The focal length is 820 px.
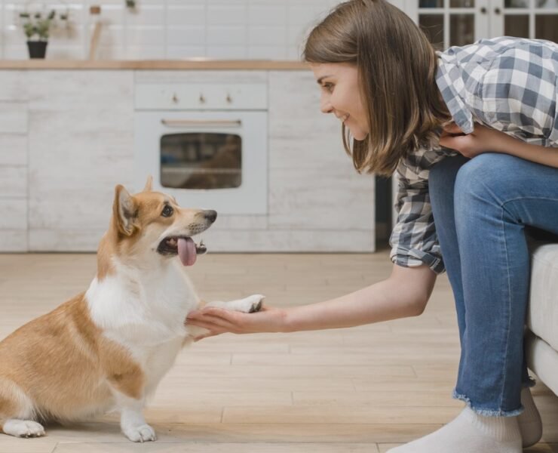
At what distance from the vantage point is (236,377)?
211 cm

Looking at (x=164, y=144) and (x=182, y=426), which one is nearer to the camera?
(x=182, y=426)

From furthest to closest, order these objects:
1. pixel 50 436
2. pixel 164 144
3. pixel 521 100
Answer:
pixel 164 144, pixel 50 436, pixel 521 100

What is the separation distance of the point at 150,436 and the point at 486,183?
844 millimetres

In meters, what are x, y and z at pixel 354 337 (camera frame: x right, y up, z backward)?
(0.24, -0.34, -2.55)

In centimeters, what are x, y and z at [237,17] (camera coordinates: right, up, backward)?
(-26, 128, -502)

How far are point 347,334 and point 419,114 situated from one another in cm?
127

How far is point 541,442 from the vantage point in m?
1.63

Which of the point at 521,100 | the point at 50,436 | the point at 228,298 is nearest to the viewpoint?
the point at 521,100

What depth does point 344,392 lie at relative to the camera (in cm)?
197

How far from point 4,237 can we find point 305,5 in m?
2.24

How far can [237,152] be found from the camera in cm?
450

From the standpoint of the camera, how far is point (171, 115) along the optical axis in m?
4.43

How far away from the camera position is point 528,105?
1304mm

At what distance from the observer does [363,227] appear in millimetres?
4520

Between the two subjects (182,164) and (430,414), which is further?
(182,164)

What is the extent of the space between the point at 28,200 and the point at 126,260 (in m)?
3.02

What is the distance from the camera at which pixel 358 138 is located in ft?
5.05

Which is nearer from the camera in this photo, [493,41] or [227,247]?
[493,41]

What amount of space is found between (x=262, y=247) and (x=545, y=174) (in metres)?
3.21

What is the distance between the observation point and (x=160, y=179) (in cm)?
450

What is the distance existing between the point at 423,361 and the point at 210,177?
2.47 m

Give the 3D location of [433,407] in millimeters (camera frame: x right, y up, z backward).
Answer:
(350, -408, -1850)
